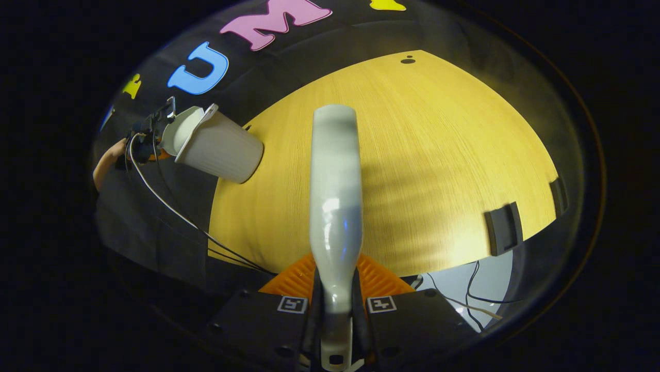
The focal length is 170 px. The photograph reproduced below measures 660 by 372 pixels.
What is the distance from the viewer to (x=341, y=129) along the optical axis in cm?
11.3

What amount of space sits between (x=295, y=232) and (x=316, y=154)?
9.89 inches

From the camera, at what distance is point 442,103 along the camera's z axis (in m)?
0.250

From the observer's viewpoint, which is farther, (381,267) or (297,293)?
(381,267)

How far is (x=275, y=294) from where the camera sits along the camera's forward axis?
2.71 inches

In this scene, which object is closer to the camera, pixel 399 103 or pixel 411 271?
pixel 411 271

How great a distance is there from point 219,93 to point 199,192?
585mm

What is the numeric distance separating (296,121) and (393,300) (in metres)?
0.544

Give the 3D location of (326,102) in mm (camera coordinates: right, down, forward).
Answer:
(-14, -311, 447)

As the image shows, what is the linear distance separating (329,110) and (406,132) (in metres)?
0.221

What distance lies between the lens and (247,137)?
44.8 cm

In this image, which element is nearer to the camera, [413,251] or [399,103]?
[413,251]

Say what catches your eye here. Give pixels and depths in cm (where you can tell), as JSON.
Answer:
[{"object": "garbage bin", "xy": [221, 150], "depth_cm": 37.0}, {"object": "small broom", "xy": [335, 196], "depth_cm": 10.1}, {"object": "dark cable", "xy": [175, 212]}, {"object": "dustpan", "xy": [183, 129]}, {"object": "desktop", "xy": [438, 155], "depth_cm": 22.9}]

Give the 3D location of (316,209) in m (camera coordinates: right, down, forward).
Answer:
(-0.009, 0.014, 0.104)

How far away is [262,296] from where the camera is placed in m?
0.065

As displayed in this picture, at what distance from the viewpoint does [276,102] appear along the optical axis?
0.680m

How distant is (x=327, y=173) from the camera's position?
0.105 metres

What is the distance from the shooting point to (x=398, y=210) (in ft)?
0.772
